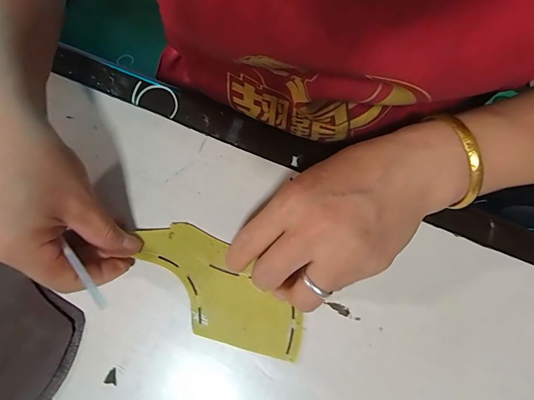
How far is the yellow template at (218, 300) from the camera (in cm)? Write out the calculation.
Edge pixels: (147, 229), (289, 361)
Actual size ≈ 14.4 cm
Size in the image = √((289 - 147)² + (361 - 229)²) = 194 px
Focal length ≈ 330 px
Distance from the camera = focal length · actual size / size in the image = 330 · 14.4 / 194 = 24.5 cm
